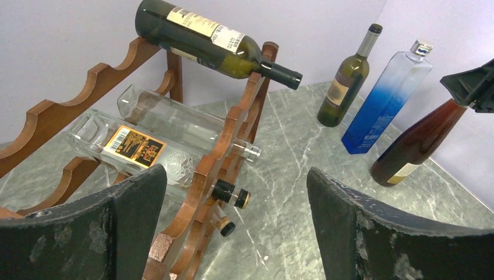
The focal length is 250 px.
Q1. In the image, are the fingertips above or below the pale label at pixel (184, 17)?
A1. Below.

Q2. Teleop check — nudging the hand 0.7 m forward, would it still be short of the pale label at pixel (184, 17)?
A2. No.

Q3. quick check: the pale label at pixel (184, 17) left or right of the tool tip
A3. Left.

